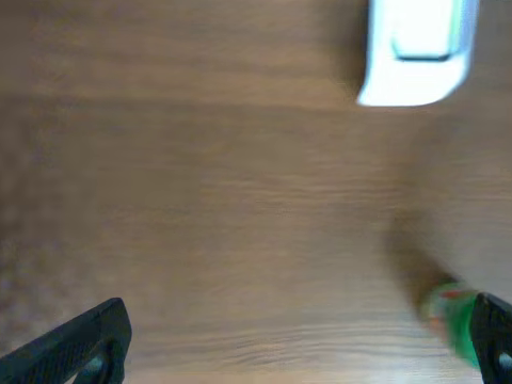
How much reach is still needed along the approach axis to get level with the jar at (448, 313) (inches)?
~7 in
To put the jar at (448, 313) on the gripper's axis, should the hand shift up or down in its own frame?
down
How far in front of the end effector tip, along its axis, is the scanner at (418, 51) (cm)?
~28 cm
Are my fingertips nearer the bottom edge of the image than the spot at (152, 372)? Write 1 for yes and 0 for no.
0
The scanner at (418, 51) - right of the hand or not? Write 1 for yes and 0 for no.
1
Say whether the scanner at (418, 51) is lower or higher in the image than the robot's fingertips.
higher
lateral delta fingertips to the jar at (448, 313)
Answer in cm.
14 cm right
